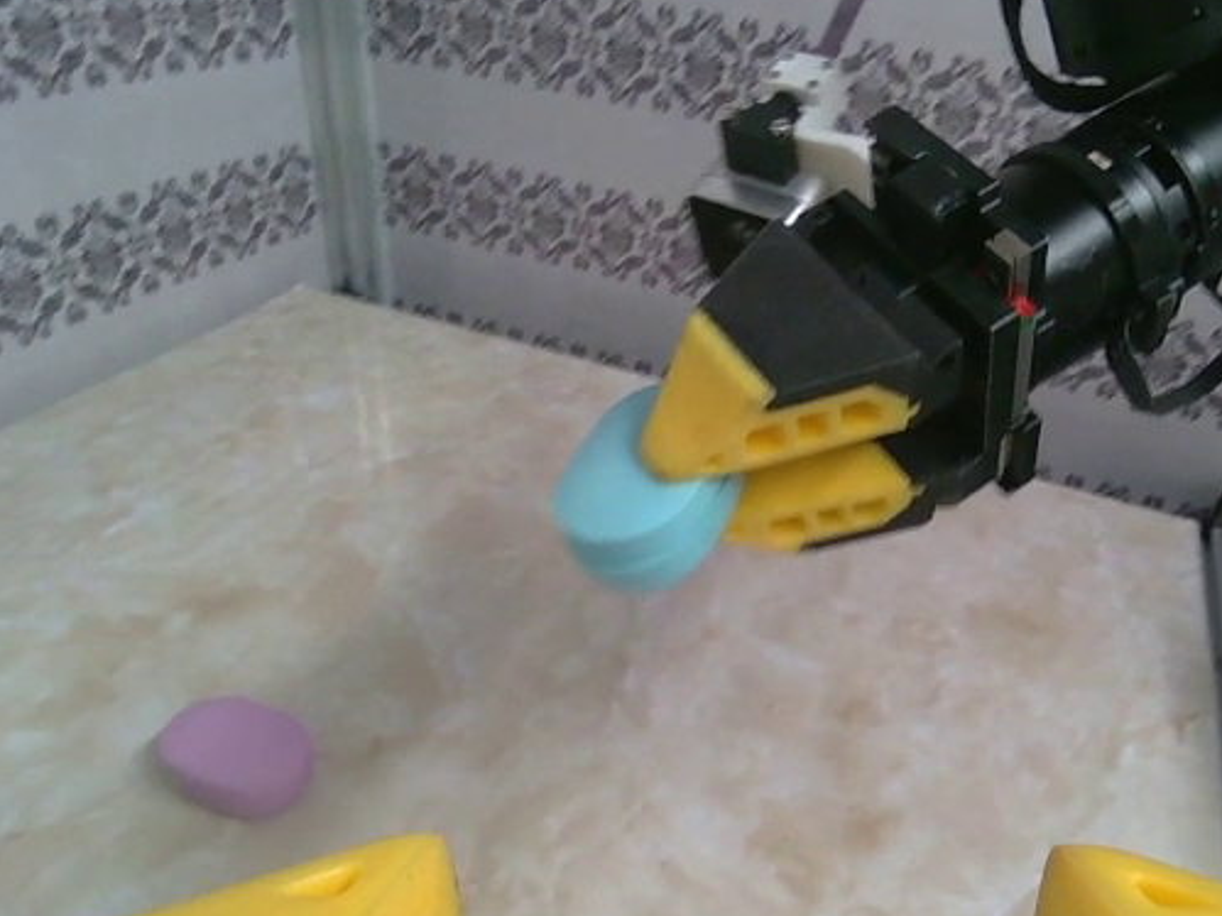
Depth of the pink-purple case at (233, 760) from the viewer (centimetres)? approx. 36.8 centimetres
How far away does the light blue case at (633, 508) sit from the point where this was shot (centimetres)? approx. 23.5 centimetres
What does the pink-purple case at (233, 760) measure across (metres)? approx. 0.062 metres
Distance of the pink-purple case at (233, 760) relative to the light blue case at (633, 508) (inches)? approx. 9.2 inches
